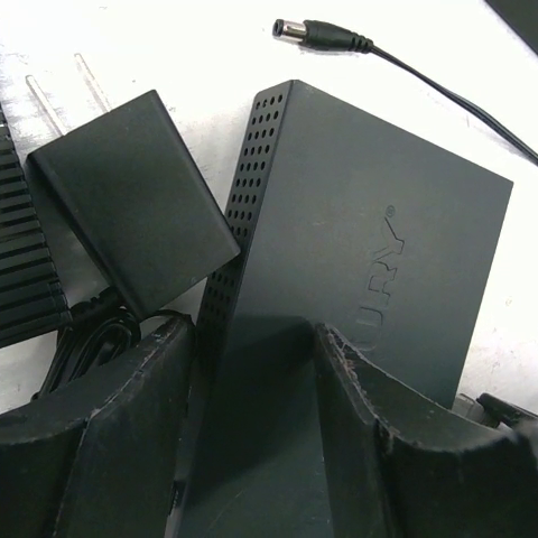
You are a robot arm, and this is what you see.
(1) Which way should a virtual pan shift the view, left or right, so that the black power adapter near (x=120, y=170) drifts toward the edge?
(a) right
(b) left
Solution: a
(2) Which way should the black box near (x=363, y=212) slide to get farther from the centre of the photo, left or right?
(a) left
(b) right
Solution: b
